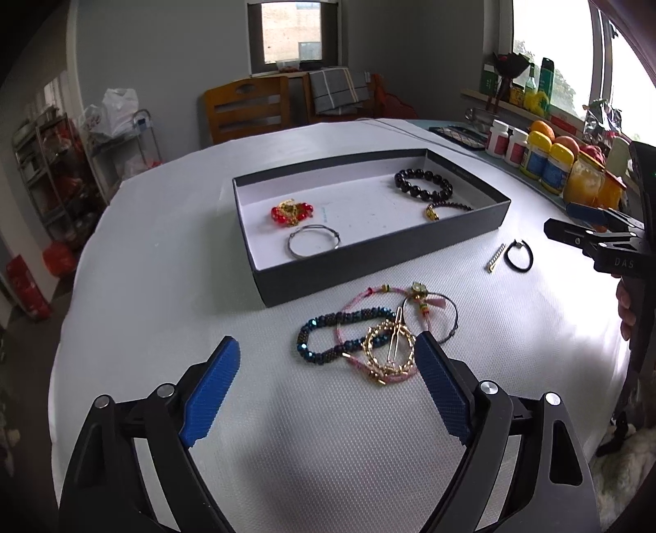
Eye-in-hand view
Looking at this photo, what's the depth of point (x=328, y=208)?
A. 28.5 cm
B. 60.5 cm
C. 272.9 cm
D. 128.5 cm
A. 28.5 cm
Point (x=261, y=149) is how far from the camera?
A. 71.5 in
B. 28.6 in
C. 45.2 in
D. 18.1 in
D. 18.1 in
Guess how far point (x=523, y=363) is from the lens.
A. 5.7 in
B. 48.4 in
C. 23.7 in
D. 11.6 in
A. 5.7 in
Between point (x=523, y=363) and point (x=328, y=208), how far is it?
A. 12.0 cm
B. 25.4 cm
B. 25.4 cm
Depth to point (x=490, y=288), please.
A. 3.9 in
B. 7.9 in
B. 7.9 in
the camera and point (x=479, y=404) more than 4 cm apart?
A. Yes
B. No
A. Yes
